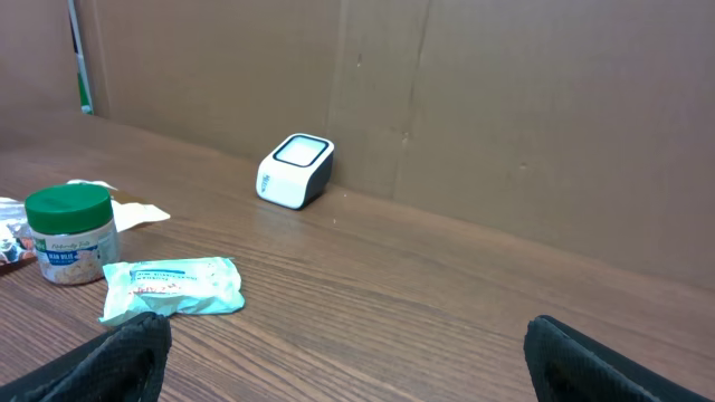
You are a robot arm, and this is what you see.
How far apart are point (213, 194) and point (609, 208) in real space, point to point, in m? 0.608 m.
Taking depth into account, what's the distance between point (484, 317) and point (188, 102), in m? 0.741 m.
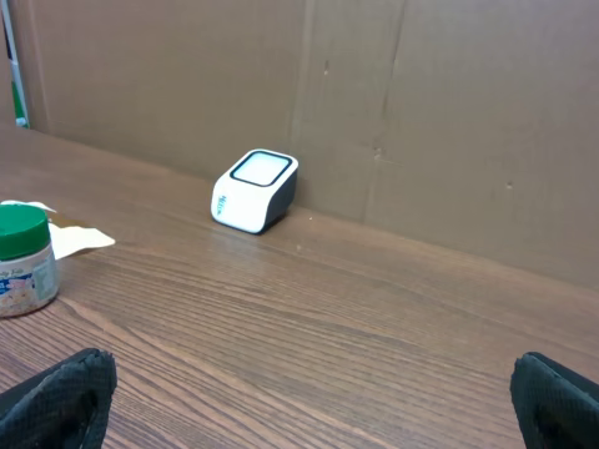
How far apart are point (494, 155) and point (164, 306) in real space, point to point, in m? 0.460 m.
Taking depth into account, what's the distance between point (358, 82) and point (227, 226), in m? 0.286 m.
